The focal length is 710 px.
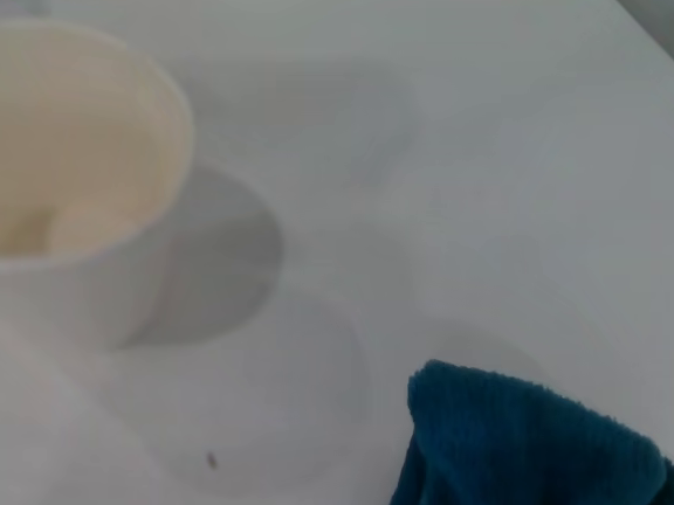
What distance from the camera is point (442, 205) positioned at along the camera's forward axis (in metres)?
0.292

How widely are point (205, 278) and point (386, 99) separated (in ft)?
0.392

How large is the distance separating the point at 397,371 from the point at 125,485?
0.319ft

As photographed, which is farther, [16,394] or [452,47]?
[452,47]

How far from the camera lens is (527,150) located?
314 millimetres

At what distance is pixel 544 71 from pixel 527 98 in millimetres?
22

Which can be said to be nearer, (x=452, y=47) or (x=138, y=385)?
(x=138, y=385)

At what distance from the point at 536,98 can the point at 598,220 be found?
70mm

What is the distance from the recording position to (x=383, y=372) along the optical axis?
9.96 inches

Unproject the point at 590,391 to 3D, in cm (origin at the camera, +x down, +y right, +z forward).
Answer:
(5.1, 9.3, 25.9)

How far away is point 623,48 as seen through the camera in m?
0.359

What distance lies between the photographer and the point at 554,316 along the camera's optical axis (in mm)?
271

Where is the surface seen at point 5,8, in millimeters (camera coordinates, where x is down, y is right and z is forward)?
(-107, -146, 320)

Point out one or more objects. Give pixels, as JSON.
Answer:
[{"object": "rag", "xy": [527, 465]}]

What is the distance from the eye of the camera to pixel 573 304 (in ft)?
0.902

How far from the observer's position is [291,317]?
0.259m

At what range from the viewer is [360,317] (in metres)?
0.262
